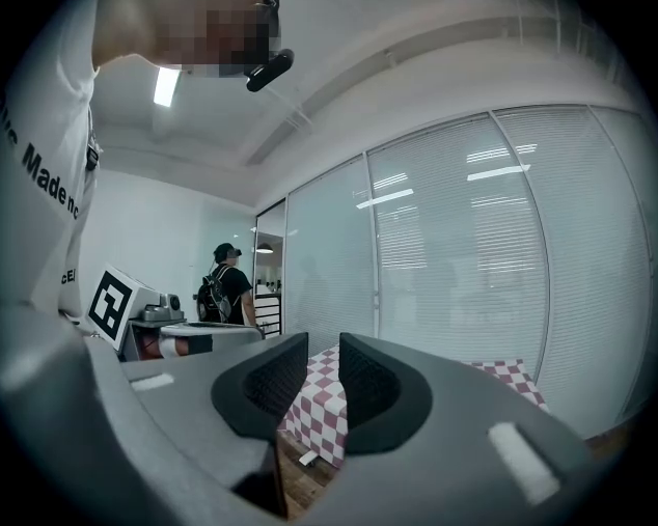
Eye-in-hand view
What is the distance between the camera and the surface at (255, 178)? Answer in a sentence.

The surface at (255, 178) lies at roughly 250 cm from the camera.

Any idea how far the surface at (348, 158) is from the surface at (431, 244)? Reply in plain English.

Straight-line distance, the surface at (348, 158) to the surface at (431, 244): 105 cm.

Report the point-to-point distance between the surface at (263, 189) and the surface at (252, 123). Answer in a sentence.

The estimated distance from the surface at (252, 123) to the surface at (263, 189) is 102 cm.

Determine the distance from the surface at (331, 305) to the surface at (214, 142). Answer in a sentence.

The distance from the surface at (331, 305) to the surface at (214, 142) is 304 cm.

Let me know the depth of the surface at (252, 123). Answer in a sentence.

In this image, the depth of the surface at (252, 123) is roughly 165 cm.

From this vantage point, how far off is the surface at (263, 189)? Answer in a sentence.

The surface at (263, 189) lies at roughly 231 cm from the camera.

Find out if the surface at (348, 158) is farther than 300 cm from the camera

no

